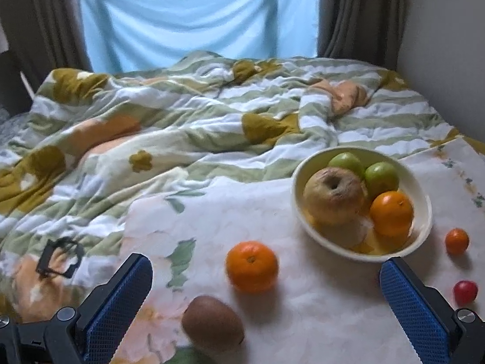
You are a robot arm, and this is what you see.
If the gripper ignored the item closer to the image's top edge, which of the orange seen at x=251, y=262 or the kiwi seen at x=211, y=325 would it pick?
The kiwi
Scanning the photo from top to bottom, do you reach the kiwi before the orange seen at x=251, y=262?
No
